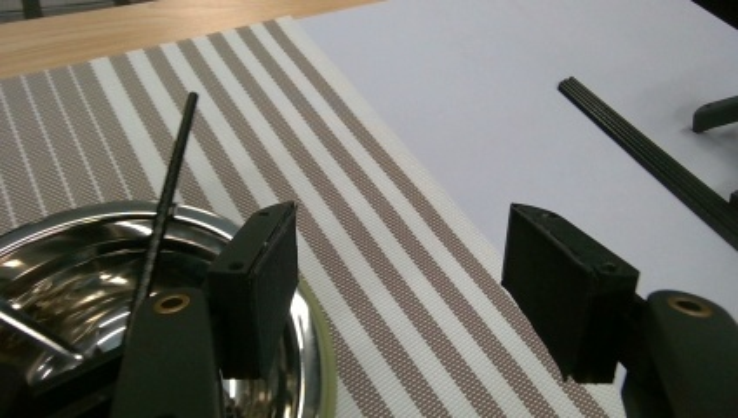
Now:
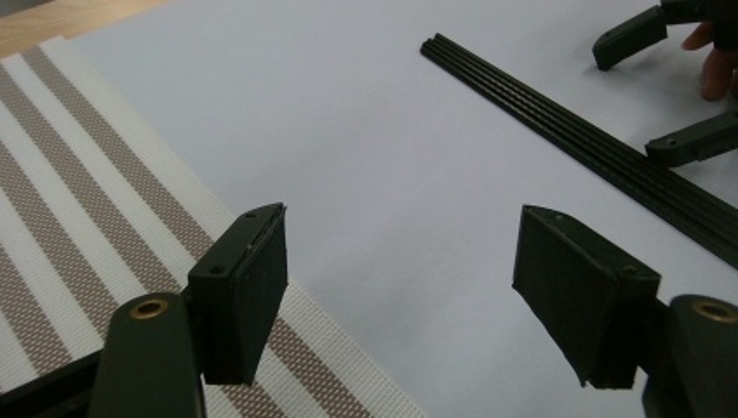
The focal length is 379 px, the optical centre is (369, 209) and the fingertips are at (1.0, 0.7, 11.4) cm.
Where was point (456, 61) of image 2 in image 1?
[585, 100]
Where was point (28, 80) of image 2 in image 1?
[270, 44]
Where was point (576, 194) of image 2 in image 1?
[667, 222]
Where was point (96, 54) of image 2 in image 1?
[317, 35]
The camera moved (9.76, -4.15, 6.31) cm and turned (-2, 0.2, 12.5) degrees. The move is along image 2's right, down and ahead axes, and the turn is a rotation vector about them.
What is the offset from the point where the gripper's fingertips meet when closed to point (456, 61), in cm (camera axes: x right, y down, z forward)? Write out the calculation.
In image 1: (585, 100)
Lens distortion: small
With the camera's turn undone = (585, 100) rotated by (2, -0.2, -12.5) degrees = (556, 41)
Shift in x = 556 - 456 = 100 px
Pixels from centre = 556 - 369 = 187 px
Depth = (focal length * move right - pixels from centre * move ahead) / shift = (379 * 9.76 - 187 * 6.31) / 100 = (3699.04 - 1179.97) / 100 = 2519.07 / 100 = 25.2 cm
Right of the camera = (x - centre x) * depth / focal length = (456 - 369) * 25.2 / 379 = 5.8 cm
Down from the camera = (y - centre y) * depth / focal length = (61 - 209) * 25.2 / 379 = -9.8 cm
From the fingertips = (right, down, depth) - fingertips = (5.8, -9.8, 25.2) - (1.0, 0.7, 11.4) = (4.8, -10.5, 13.8) cm
If I closed now, would that point be between the fingertips? no
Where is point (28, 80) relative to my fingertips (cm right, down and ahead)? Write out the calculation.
In image 1: (270, 44)
Lens distortion: small
With the camera's turn undone = (270, 44) rotated by (2, -0.2, -12.5) degrees = (232, 54)
Shift in x = 232 - 28 = 204 px
Pixels from centre = 232 - 369 = -137 px
Depth = (focal length * move right - pixels from centre * move ahead) / shift = (379 * 9.76 - (-137) * 6.31) / 204 = (3699.04 - (-864.47)) / 204 = 4563.51 / 204 = 22.4 cm
Right of the camera ≈ -20.3 cm
Down from the camera ≈ -7.7 cm
From the fingertips = (right, down, depth) - fingertips = (-20.3, -7.7, 22.4) - (1.0, 0.7, 11.4) = (-21.3, -8.4, 11.0) cm
If I closed now, would that point be between the fingertips? no
